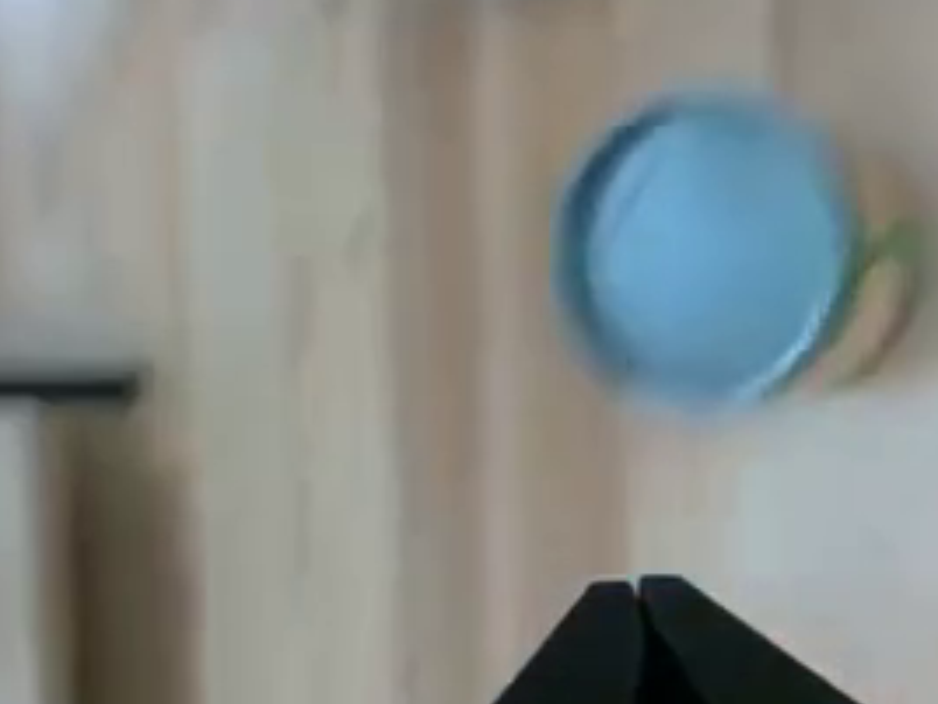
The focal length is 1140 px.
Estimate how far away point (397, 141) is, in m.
0.343
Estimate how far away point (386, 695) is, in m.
0.358
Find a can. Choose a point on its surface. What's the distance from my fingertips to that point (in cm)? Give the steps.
Where the fingertips would meet: at (630, 632), depth: about 11.0 cm
Can: at (736, 239), depth: about 22.6 cm
Ahead = object depth - fingertip depth = 22.6 - 11.0 = 11.6 cm
Right of the fingertips: about 3.2 cm
Down from the fingertips: about -5.8 cm
Straight-line distance = sqrt(ahead^2 + right^2 + down^2) = sqrt(11.6^2 + 3.2^2 + (-5.8)^2) = 13.4 cm
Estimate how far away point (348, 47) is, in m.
0.352
